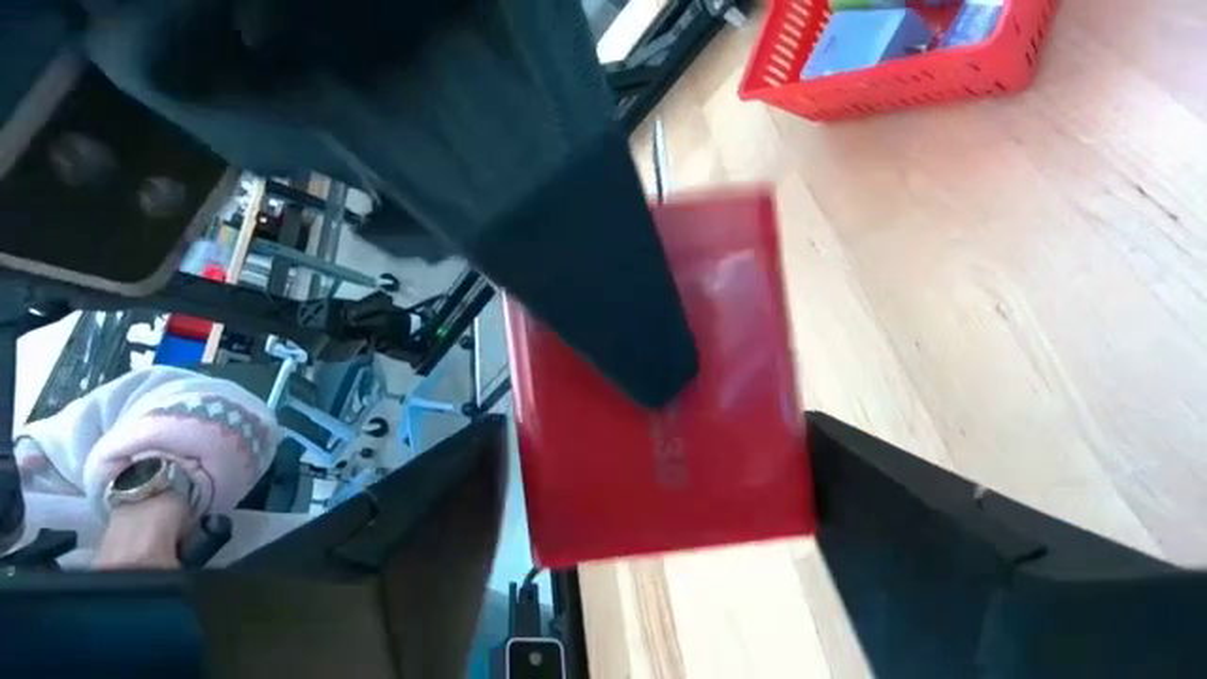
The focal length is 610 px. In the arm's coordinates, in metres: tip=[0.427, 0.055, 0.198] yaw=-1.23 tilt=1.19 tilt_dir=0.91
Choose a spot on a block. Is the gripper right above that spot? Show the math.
Block: at (689, 476)
Where the gripper would land: (660, 439)
Offset right in the image ~ 0.014 m
Offset up in the image ~ -0.011 m
Image right, in the arm's axes = (cos(yaw), sin(yaw)) = (cos(-1.23), sin(-1.23)) = (0.334, -0.942)
Image up, in the arm's axes = (-sin(yaw), cos(yaw)) = (0.942, 0.334)
Move = offset right * image right + offset up * image up = 0.014 * (0.334, -0.942) + (-0.011) * (0.942, 0.334) = (-0.006, -0.017) m
Target = tip + move = (0.427, 0.055) + (-0.006, -0.017) = (0.421, 0.038) m
Distance to move = sqrt((-0.006)**2 + (-0.017)**2) = 0.018 m
Lined up (within 0.02 m)? 0.018 < 0.02, so yes
